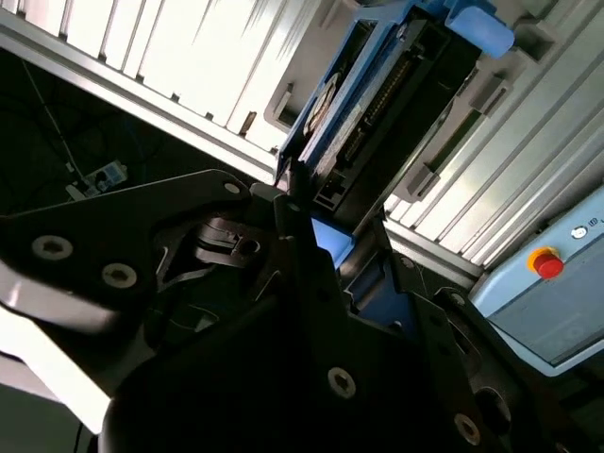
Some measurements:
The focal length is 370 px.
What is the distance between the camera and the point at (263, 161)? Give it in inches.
About 17.0 in.
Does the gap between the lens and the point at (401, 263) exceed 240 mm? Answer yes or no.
No.
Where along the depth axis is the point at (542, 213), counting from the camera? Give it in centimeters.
About 46.0 cm.
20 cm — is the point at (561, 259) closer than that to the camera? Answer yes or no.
No.
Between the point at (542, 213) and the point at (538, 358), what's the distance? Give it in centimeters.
About 22.6 cm.
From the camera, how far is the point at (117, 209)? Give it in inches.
About 3.2 in.
